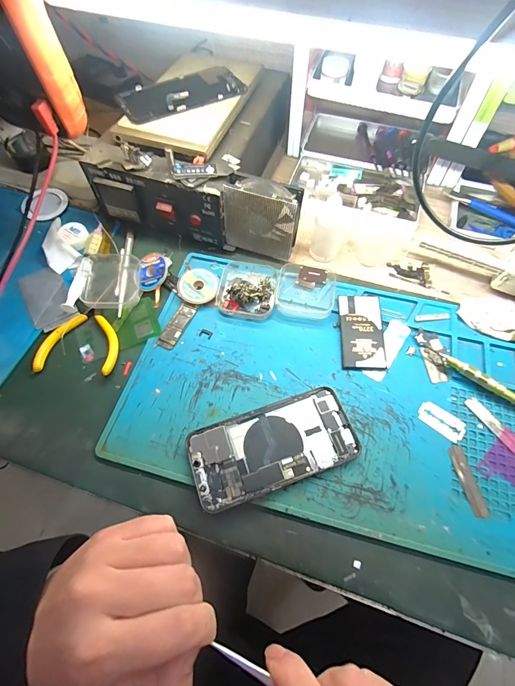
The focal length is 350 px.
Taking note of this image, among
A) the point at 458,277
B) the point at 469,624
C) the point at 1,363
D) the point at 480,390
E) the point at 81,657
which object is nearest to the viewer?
the point at 81,657

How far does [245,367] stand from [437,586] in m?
0.235

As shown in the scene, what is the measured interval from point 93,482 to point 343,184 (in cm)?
46.6

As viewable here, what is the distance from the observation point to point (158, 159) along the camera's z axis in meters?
0.379

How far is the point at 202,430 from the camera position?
310mm

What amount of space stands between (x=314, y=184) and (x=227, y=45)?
0.263 m

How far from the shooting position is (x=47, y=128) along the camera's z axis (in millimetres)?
293

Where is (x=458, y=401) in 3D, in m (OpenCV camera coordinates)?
(0.194, 0.057, 0.333)

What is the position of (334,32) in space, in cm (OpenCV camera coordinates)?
(8.9, -35.9, 40.0)

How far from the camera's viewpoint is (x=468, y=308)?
0.376 meters

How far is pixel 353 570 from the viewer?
0.880ft

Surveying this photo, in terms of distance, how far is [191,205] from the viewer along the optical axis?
1.217 ft

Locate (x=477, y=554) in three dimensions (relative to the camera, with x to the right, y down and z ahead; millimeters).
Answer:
(173, 166, 272)

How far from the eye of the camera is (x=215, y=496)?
288 mm

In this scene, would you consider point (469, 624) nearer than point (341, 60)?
Yes

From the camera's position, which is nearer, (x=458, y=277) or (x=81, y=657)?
(x=81, y=657)

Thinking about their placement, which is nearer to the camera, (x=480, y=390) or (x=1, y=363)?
(x=480, y=390)

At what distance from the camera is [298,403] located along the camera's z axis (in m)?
0.328

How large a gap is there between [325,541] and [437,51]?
0.549m

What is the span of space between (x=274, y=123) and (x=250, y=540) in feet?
1.631

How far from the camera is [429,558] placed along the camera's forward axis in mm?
273

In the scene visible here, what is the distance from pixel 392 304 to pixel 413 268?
6.8 centimetres

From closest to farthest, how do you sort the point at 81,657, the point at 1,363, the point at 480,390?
the point at 81,657 → the point at 480,390 → the point at 1,363
